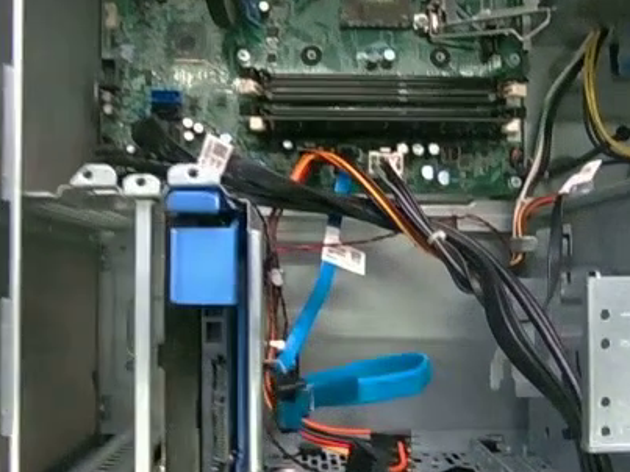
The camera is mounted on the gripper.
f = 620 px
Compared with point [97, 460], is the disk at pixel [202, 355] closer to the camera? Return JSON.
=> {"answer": true}
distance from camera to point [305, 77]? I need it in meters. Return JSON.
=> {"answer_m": 0.356}
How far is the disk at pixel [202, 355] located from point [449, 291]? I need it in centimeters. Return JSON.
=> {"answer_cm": 19.9}
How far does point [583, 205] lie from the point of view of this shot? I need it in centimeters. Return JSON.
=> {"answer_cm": 28.4}
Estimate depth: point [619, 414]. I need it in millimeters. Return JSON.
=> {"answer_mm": 209}
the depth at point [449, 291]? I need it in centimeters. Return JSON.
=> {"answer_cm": 37.5}
